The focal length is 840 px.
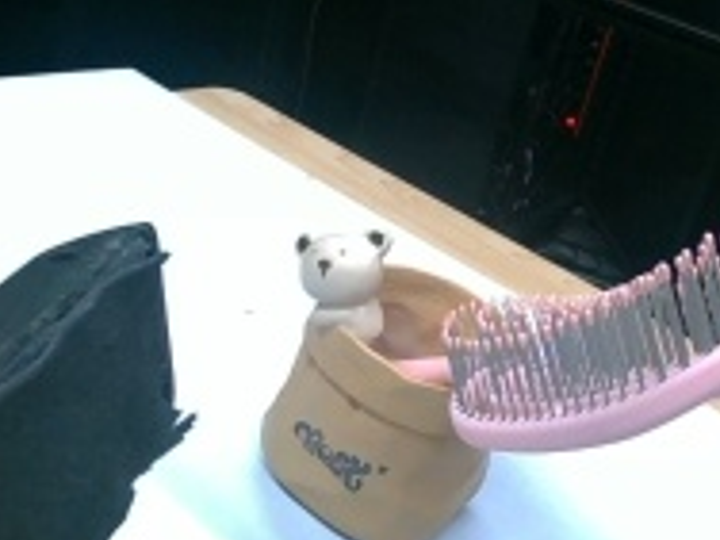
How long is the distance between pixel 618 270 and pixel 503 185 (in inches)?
14.07

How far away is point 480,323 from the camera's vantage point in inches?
8.63

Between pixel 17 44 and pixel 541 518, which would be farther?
pixel 17 44

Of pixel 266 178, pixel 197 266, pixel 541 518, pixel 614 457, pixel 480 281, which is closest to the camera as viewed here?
pixel 541 518

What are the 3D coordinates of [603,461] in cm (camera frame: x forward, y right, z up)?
(37.2, 11.0, -8.6)

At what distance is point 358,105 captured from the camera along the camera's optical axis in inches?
65.16

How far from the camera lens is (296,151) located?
2.089 ft

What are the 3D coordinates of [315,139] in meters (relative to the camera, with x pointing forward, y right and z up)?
(0.667, -0.033, 0.104)

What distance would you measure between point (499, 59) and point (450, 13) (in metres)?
0.133

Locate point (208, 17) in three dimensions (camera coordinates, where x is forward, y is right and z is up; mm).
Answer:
(1515, -269, 457)

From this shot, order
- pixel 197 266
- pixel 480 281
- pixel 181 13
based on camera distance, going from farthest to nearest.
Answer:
pixel 181 13, pixel 480 281, pixel 197 266

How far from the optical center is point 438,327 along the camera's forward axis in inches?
12.83

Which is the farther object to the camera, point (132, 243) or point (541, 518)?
point (541, 518)

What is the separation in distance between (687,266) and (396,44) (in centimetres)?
149.1

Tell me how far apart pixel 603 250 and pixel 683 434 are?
1706 mm

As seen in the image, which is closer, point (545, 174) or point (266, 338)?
point (266, 338)

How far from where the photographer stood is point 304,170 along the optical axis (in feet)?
2.000

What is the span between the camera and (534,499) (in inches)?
13.43

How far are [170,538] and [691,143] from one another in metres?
1.619

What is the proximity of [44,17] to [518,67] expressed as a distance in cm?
84.3

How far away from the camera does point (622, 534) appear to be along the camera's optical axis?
333 millimetres

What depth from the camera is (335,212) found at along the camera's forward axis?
0.530 m

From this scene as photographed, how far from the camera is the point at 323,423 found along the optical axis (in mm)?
291
